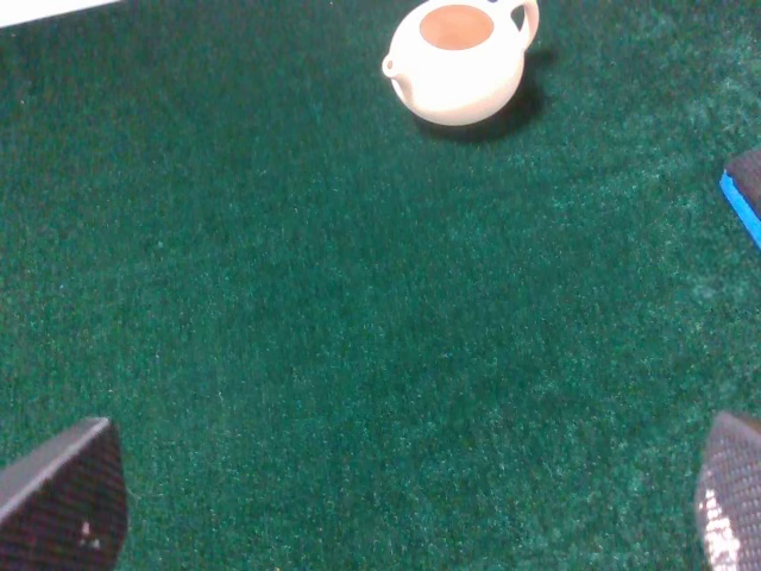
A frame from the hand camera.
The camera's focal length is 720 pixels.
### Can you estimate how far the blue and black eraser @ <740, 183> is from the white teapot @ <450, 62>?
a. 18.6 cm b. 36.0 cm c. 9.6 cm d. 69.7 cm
a. 18.6 cm

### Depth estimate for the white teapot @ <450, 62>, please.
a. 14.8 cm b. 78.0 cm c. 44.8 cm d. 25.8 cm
c. 44.8 cm

